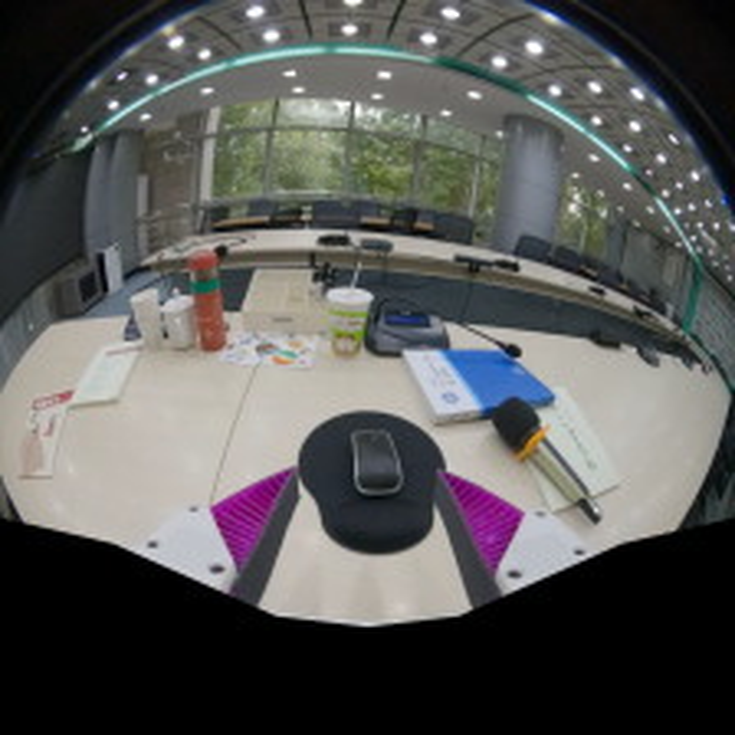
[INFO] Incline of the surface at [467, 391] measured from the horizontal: 2 degrees
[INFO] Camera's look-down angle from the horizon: 34 degrees
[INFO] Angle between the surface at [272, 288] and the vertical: 61 degrees
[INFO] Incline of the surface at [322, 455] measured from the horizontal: 1 degree
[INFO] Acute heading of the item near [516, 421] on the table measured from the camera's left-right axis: 58 degrees
